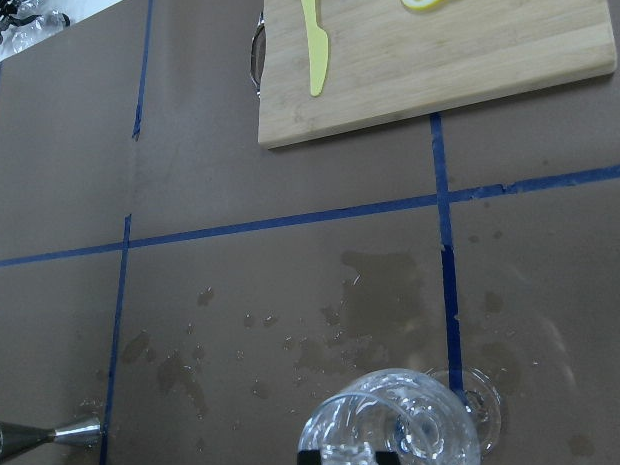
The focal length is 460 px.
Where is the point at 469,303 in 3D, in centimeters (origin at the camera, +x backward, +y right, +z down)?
(-37.6, 13.0, 5.8)

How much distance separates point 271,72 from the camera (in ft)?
1.68

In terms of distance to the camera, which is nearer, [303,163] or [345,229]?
[345,229]

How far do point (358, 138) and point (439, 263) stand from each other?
0.493 ft

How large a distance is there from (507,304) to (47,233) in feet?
2.06

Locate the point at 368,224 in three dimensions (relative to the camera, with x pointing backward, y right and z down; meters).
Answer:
(-0.434, 0.055, -0.008)

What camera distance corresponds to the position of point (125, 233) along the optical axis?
595 millimetres

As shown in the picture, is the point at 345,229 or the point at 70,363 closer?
the point at 345,229

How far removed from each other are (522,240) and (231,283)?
288 millimetres

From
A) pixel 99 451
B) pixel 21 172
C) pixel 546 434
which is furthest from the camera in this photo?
pixel 21 172

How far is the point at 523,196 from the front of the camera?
0.37 metres

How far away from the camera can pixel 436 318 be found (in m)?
0.39

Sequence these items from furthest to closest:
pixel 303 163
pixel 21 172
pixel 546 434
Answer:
pixel 21 172 → pixel 303 163 → pixel 546 434

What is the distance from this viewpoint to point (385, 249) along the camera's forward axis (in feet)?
1.38

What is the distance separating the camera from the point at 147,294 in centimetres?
55.3

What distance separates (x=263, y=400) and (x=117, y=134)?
425mm

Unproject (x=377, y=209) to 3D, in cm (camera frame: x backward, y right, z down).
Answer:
(-43.3, 6.3, -2.2)

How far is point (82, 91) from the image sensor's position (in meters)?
0.71

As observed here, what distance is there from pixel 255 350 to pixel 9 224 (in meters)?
0.52

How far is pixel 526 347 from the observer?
0.35 m

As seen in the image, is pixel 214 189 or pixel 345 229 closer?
pixel 345 229

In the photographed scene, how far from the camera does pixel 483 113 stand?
0.41m

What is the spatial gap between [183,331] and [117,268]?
14.3 centimetres
